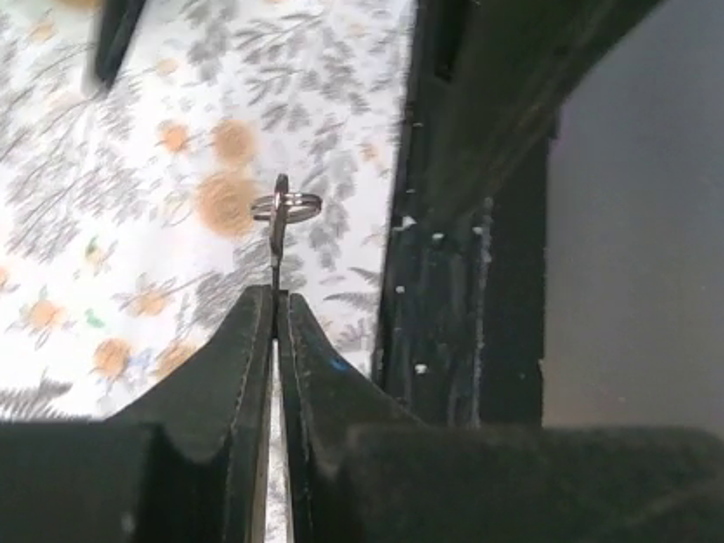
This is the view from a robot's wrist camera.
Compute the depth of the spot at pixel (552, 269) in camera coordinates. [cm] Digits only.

52.2

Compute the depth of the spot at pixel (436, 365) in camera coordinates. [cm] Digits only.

45.5

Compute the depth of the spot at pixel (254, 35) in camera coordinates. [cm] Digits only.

44.9

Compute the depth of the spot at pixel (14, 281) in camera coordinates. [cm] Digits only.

34.3

